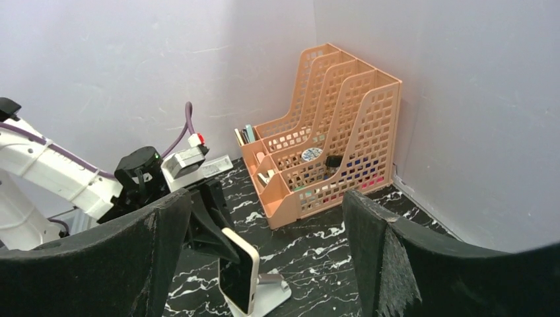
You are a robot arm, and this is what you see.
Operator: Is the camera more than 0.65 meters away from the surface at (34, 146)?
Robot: Nope.
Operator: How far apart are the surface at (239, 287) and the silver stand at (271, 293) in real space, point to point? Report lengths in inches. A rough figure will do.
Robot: ~5 inches.
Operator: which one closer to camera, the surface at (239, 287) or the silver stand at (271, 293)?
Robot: The surface at (239, 287).
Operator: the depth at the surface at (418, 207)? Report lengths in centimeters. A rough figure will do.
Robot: ~65 centimeters.
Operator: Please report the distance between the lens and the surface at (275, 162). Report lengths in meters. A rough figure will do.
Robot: ~0.76 meters.
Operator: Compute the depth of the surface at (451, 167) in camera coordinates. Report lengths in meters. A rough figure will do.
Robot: ~0.56 meters.
